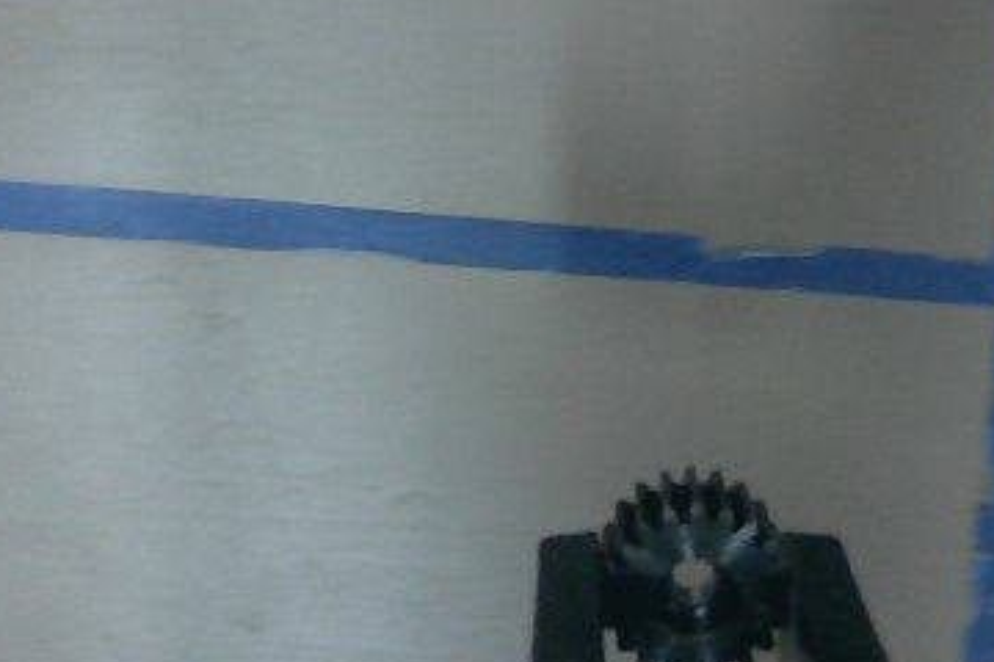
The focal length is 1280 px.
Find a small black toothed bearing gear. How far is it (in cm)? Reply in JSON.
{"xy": [697, 553], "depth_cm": 15.1}
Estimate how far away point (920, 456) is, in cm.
26.5
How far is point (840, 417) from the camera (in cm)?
26.3
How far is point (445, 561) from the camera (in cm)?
27.1
